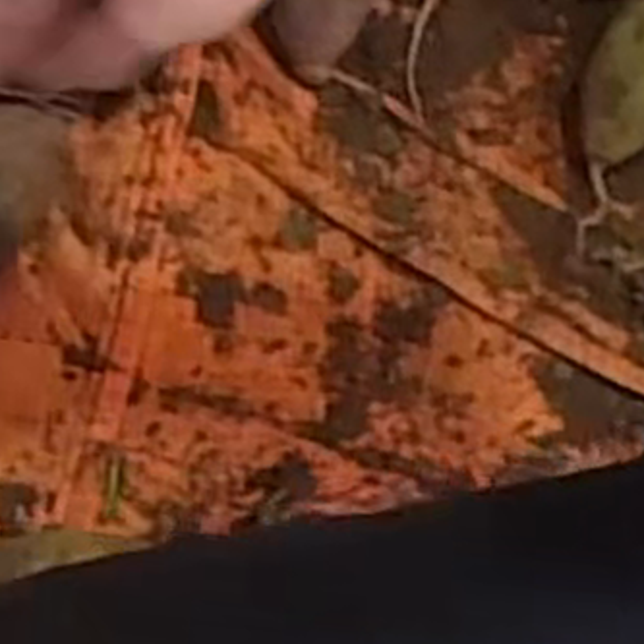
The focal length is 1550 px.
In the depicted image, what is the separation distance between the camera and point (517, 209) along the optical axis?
0.746 m

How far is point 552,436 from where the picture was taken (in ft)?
2.287

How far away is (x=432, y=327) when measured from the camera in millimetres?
716

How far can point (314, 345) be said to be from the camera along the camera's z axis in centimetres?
70.8

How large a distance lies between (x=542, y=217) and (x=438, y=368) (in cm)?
9.6

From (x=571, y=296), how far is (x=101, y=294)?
220 millimetres

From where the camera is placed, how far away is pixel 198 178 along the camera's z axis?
741 millimetres

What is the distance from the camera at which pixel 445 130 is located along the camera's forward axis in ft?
2.512

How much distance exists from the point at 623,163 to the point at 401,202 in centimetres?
10.9

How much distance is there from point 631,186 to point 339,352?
168mm

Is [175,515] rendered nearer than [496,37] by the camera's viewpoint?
Yes

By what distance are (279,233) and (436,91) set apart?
115mm

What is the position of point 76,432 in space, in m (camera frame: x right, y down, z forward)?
(-0.109, 0.049, 0.684)

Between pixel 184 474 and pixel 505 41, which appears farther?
pixel 505 41

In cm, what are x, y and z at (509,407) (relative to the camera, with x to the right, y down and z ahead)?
(8.5, 3.8, 70.2)

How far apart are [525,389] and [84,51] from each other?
0.318 metres

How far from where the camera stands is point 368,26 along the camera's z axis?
78.3 centimetres

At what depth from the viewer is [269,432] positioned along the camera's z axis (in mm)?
689

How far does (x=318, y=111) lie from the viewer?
767 millimetres

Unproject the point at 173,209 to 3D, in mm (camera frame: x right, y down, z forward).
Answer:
(-71, -53, 732)

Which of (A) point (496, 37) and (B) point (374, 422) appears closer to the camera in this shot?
(B) point (374, 422)
